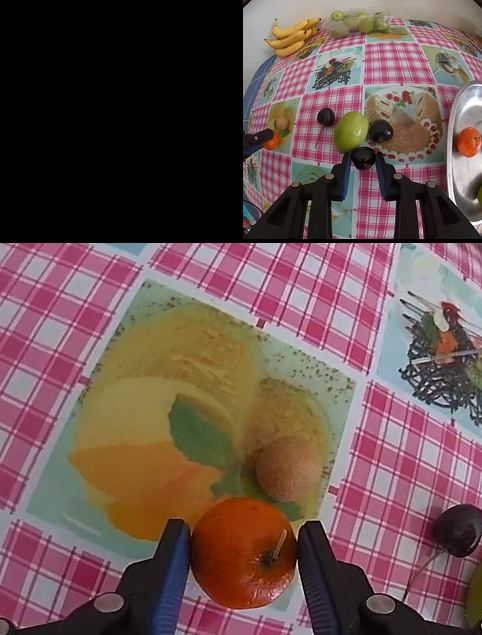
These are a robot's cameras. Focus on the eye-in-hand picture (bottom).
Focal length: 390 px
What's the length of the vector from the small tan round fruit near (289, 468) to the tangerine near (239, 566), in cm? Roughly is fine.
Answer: 5 cm
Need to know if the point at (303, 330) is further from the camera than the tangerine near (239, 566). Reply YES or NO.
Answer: YES
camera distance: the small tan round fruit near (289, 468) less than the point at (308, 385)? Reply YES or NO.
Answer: YES
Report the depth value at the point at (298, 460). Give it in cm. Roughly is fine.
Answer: 14 cm
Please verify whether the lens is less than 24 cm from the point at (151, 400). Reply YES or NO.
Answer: YES
